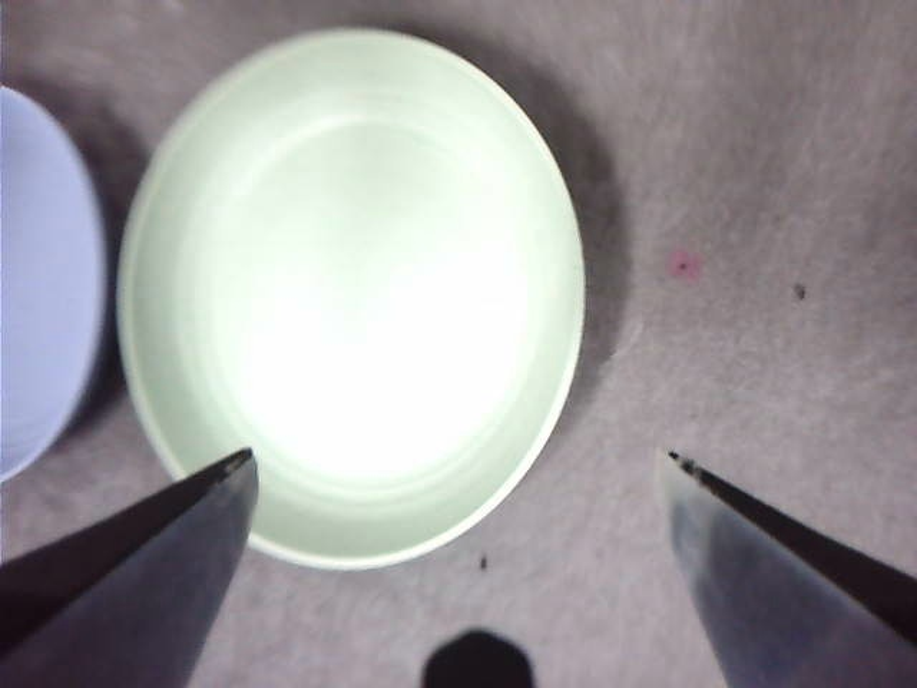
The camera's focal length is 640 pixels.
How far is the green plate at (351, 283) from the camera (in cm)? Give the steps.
Real size ≈ 20.8 cm
Opposite edges: (336, 566), (365, 31)
Size in the image = √((365 − 336)² + (566 − 31)²) = 536 px
Distance from the camera = focal length × real size ÷ size in the image = 640 × 20.8 ÷ 536 = 24.8 cm
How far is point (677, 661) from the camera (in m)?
0.229
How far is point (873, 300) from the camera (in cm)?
20.6
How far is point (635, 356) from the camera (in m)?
0.232
